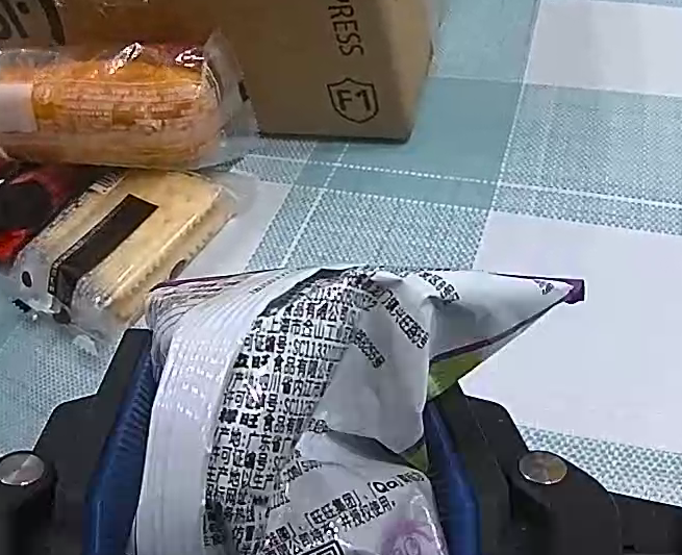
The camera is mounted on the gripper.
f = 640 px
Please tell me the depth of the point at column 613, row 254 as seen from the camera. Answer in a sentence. The range from the camera to the point at column 613, row 254 is 209 mm.
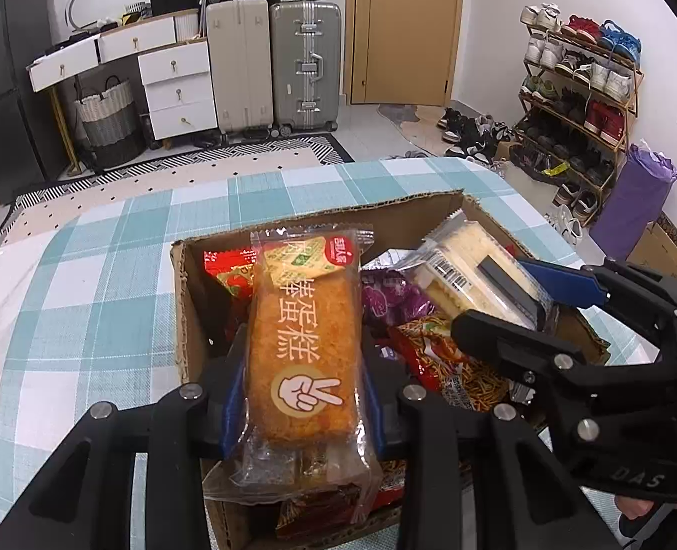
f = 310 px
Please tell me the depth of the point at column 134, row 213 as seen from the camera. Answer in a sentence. The range from the camera to the point at column 134, row 213 is 385 mm.
